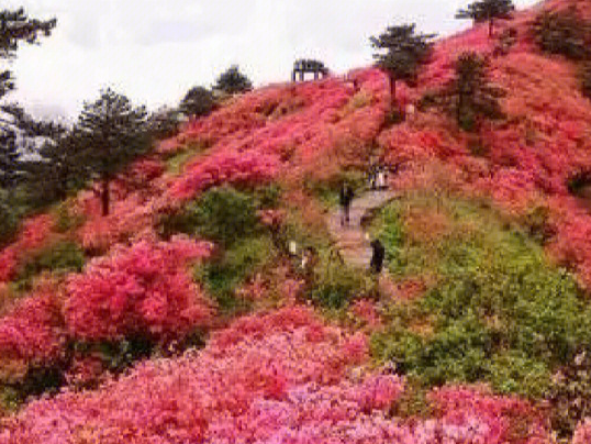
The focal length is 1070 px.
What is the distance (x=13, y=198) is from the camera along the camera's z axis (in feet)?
172

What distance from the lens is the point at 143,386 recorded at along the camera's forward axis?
19502 millimetres

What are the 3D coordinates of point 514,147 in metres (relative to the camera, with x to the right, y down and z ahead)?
(8.21, -2.79, 40.26)

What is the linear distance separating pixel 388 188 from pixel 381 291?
10277 mm

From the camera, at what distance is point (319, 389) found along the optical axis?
1694 cm

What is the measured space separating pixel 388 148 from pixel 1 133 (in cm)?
1364

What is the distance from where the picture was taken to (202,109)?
65.7 m

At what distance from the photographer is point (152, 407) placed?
17.6 m

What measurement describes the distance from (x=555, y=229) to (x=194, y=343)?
39.3 feet

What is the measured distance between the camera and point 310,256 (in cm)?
2768

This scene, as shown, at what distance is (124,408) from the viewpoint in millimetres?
18128

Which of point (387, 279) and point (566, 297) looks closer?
point (566, 297)

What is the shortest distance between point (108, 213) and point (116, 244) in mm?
7850

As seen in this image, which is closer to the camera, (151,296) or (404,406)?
(404,406)

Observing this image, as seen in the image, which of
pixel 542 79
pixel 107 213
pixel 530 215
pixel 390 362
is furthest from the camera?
pixel 542 79

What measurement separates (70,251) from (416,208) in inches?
485

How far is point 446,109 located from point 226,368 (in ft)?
86.4

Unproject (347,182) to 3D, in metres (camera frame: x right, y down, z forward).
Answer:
(1.72, -1.30, 35.39)

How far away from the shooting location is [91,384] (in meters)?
23.4

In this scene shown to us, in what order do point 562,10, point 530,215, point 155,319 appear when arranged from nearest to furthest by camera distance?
point 155,319, point 530,215, point 562,10

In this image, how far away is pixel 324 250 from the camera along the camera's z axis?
28392 millimetres

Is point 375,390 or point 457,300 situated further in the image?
point 457,300

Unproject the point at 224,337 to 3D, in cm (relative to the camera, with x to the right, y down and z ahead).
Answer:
(-150, 244, 2262)
